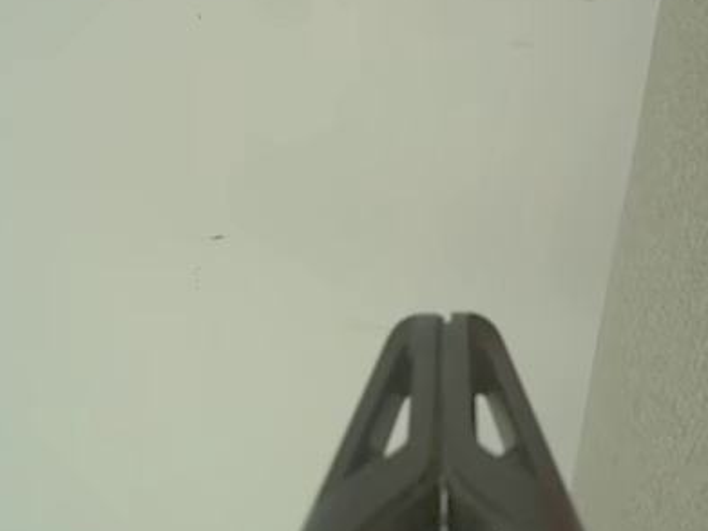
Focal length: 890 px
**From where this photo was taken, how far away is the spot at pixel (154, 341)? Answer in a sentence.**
In camera coordinates, the spot at pixel (154, 341) has a depth of 0.670 metres.

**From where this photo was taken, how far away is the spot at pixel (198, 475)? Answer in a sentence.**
In camera coordinates, the spot at pixel (198, 475) has a depth of 0.738 metres.

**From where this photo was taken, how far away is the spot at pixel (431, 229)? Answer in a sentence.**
In camera coordinates, the spot at pixel (431, 229) has a depth of 0.623 metres.

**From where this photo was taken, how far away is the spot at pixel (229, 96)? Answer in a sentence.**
In camera coordinates, the spot at pixel (229, 96) has a depth of 0.575 metres.

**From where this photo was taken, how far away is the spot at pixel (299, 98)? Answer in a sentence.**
In camera coordinates, the spot at pixel (299, 98) has a depth of 0.574 metres.

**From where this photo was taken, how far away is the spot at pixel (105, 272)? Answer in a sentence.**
In camera coordinates, the spot at pixel (105, 272) has a depth of 0.640 metres.

